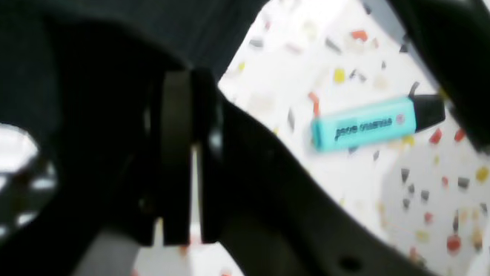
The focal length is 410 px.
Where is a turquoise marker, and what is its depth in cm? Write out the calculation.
Position in the image: (384, 121)
Endpoints: (374, 104), (383, 141)
Apparent size = sqrt((383 - 374)^2 + (141 - 104)^2) = 38 px
Real size: about 2.5 cm
Distance from the camera = focal length * real size / apparent size = 410 * 2.5 / 38 = 27.0 cm
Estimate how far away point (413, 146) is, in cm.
29.8
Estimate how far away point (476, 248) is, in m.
0.317
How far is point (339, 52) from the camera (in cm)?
27.4
